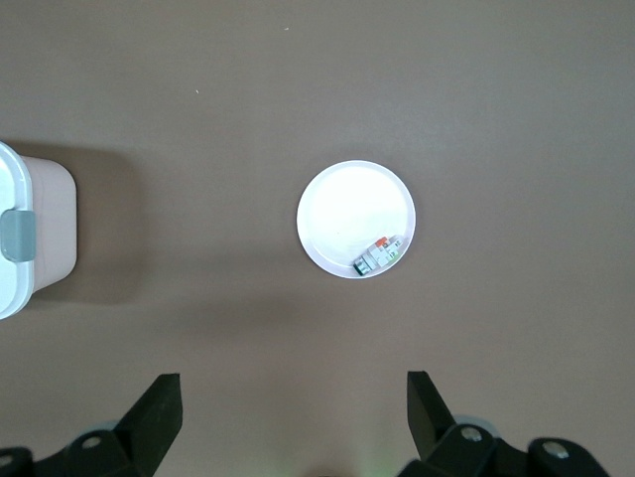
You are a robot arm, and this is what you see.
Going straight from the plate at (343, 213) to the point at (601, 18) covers 47.5 centimetres.
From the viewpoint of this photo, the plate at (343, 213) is 61.3 centimetres away.
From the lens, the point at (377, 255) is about 58.6 centimetres away.
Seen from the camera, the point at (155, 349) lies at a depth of 65.9 centimetres.
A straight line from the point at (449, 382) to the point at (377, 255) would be 26.1 centimetres long.
